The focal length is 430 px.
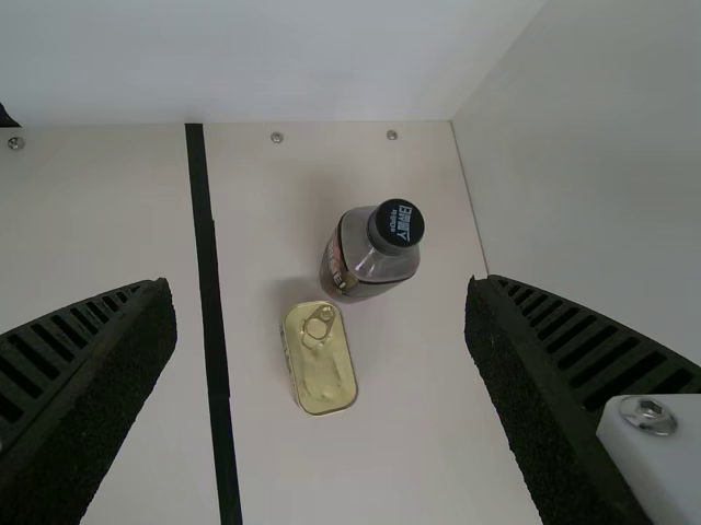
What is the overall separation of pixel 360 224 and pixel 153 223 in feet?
0.739

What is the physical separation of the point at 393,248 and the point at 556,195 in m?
0.191

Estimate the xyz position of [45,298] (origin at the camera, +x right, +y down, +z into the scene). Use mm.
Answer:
(-279, 33, 388)

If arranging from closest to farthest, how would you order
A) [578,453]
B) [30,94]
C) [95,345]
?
[578,453]
[95,345]
[30,94]

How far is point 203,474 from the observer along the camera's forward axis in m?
0.379

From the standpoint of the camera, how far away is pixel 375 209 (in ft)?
1.132

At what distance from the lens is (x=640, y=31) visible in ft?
0.999

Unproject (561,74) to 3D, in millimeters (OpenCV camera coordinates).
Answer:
(185, -165, 375)

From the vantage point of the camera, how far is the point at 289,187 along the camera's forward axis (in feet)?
1.557

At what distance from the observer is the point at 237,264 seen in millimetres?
438

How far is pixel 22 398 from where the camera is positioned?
70 millimetres

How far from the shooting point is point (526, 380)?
0.258 feet

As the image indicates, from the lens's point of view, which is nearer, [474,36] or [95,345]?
[95,345]

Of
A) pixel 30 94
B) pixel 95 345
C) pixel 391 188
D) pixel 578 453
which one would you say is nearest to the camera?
pixel 578 453

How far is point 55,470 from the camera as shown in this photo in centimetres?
6.5

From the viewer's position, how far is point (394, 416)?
17.08 inches

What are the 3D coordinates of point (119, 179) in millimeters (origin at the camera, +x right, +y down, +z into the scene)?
(-234, -83, 433)

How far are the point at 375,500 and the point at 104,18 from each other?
47.2cm

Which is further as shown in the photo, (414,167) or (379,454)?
(414,167)

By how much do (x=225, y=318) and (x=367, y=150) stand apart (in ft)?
0.828

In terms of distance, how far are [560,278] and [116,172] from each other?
0.449 meters

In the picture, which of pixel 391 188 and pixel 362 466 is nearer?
pixel 362 466

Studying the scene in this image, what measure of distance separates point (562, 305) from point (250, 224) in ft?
1.290
